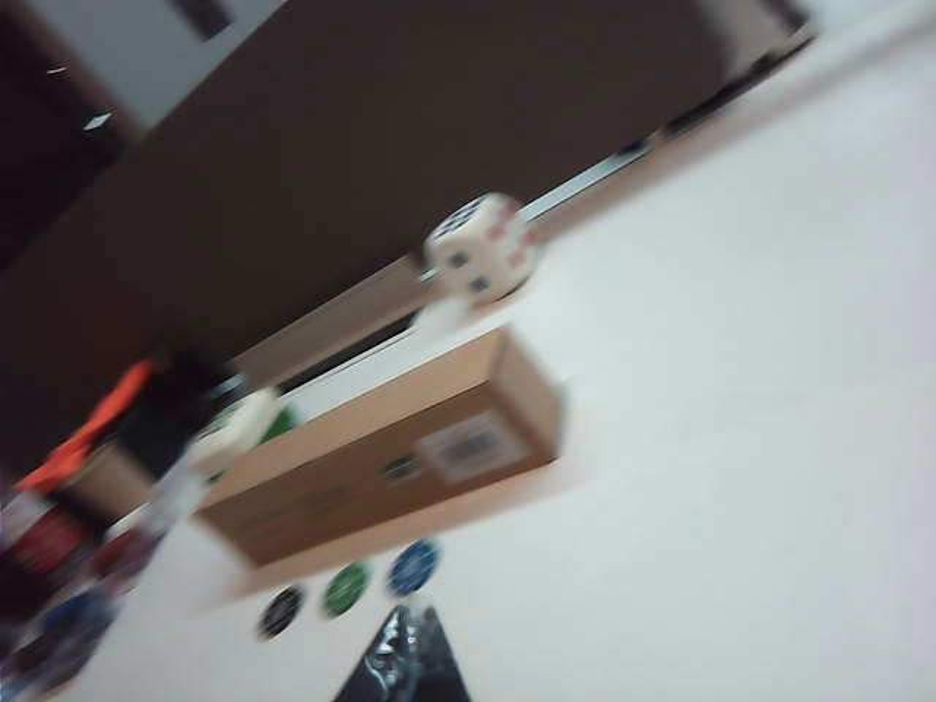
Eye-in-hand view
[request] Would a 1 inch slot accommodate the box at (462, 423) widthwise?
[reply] no
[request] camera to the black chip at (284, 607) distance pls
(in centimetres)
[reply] 45.3 centimetres
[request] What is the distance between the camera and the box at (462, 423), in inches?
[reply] 15.3 inches
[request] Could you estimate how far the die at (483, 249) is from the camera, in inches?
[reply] 24.3 inches
